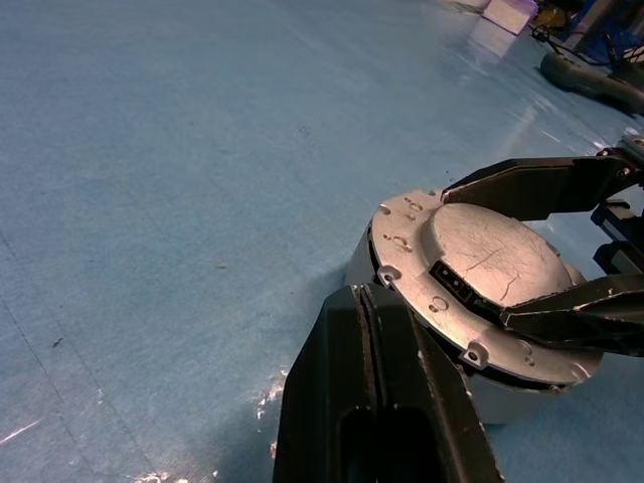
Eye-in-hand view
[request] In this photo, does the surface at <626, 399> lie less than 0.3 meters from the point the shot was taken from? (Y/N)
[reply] Y
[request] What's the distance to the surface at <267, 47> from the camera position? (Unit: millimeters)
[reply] 305 millimeters, roughly.
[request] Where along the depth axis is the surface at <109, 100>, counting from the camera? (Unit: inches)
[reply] Roughly 8.0 inches from the viewpoint.
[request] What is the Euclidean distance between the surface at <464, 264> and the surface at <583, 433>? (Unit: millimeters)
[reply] Just about 101 millimeters.
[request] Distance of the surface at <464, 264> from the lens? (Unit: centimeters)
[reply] Around 12.6 centimeters.
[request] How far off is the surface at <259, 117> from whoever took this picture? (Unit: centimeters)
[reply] Depth: 23.6 centimeters.
